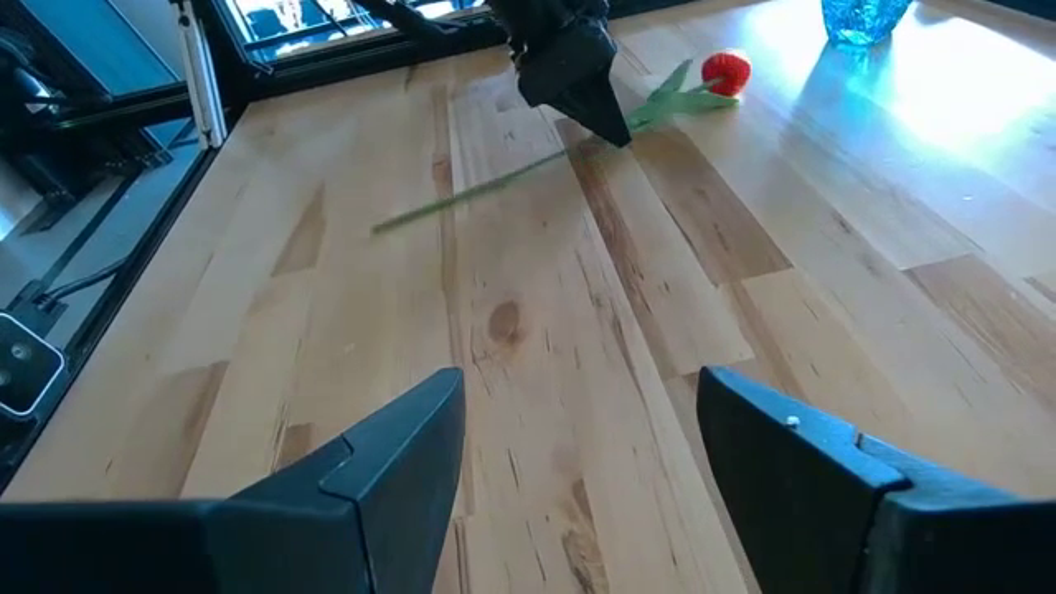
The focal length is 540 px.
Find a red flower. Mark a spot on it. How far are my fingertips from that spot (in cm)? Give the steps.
Where the fingertips would meet: pixel (592, 390), depth ≈ 10.9 cm
Red flower: pixel (728, 66), depth ≈ 41.4 cm
Forward = object depth − fingertip depth = 41.4 − 10.9 = 30.5 cm
Right of the fingertips ≈ 13.5 cm
Down from the fingertips ≈ -19.9 cm
Total distance = √(forward² + right² + down²) = √(30.5² + 13.5² + (-19.9)²) = 38.8 cm
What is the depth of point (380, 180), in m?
0.419
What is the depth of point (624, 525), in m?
0.196
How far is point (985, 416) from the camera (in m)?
0.203
